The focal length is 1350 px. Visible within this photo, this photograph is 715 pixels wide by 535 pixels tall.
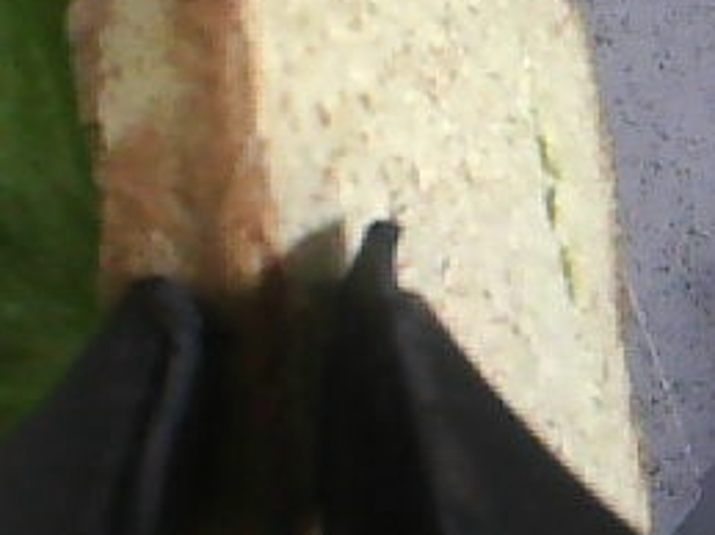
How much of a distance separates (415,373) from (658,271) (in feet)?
0.880

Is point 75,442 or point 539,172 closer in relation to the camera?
point 75,442

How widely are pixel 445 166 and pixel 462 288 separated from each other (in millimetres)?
13

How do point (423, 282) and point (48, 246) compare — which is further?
point (48, 246)

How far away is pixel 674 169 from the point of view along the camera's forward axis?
0.378 metres

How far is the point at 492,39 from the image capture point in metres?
0.165

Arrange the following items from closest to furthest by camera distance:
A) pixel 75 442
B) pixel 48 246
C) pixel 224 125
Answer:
pixel 75 442 < pixel 224 125 < pixel 48 246

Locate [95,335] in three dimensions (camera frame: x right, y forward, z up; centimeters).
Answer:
(-2.1, 10.7, -0.5)

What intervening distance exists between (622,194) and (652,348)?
0.039 metres

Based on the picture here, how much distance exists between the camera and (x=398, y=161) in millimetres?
140

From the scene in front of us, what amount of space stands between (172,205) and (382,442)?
0.099 ft

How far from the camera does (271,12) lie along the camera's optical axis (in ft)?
0.393

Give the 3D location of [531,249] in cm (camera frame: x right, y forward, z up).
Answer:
(2.1, 17.0, 0.2)

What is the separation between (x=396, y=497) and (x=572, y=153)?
0.325 feet

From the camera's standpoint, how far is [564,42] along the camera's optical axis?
7.34 inches

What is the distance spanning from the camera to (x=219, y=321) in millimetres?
116

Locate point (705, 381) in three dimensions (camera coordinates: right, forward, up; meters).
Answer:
(0.090, 0.367, -0.029)

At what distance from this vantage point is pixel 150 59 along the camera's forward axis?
0.118 meters

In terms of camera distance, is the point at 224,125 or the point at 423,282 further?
the point at 423,282

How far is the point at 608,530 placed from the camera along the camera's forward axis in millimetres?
85

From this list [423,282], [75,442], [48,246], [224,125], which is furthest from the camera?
[48,246]

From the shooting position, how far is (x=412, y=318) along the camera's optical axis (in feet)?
0.360
